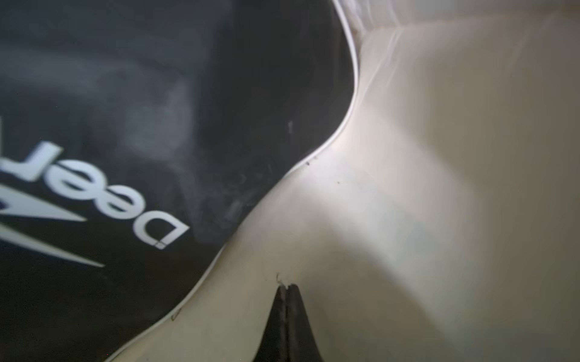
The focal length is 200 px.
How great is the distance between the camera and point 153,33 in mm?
76

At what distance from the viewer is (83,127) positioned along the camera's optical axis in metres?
0.075

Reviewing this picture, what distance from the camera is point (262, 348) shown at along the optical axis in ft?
0.206

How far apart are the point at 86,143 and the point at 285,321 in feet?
0.315

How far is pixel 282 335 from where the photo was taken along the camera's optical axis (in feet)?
0.221

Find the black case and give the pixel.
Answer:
(156, 94)

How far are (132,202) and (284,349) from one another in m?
0.086

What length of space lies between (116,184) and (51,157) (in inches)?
0.81

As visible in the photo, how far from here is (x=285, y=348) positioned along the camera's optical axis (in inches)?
2.46

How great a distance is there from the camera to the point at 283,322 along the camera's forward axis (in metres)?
0.072

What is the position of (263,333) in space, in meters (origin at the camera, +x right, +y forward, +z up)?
(-0.008, 0.068, -0.048)

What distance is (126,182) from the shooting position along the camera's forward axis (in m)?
0.088

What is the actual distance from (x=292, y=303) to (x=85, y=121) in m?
0.100

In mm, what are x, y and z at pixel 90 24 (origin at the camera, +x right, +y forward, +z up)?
(-65, 68, 48)

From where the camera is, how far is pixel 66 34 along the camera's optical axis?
0.066m
